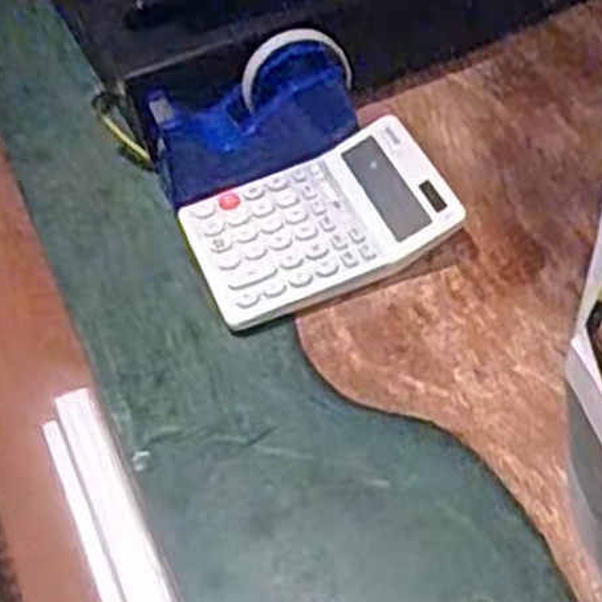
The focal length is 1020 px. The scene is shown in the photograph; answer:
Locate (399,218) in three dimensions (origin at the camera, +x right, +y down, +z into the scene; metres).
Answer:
(0.073, -0.060, 0.749)

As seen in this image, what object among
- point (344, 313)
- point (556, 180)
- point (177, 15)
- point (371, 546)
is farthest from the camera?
point (177, 15)

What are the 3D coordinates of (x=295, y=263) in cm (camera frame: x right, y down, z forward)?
(-0.4, -2.7, 74.3)

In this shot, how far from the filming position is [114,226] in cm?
80.6

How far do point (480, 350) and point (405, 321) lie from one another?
5.9cm

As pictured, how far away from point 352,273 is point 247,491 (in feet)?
0.611

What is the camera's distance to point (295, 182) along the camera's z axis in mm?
807

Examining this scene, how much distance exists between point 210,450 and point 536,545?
0.704 feet

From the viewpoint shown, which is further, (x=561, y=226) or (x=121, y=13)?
(x=121, y=13)

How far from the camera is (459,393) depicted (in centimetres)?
65.9

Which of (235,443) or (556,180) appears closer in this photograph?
(235,443)

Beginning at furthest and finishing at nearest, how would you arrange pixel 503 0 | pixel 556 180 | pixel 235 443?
pixel 503 0 > pixel 556 180 > pixel 235 443

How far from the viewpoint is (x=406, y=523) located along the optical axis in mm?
597

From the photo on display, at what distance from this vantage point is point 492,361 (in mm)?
670

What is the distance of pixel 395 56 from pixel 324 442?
46.8 cm

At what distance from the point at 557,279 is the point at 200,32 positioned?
369 mm

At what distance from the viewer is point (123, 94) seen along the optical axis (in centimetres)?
85.9

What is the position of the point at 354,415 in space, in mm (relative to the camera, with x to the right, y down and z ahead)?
(35, 75, 663)

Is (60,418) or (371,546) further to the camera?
(60,418)

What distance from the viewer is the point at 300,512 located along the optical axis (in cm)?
61.6

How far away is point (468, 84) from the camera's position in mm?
903

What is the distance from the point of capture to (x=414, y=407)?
2.160ft

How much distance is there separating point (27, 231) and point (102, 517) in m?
0.302
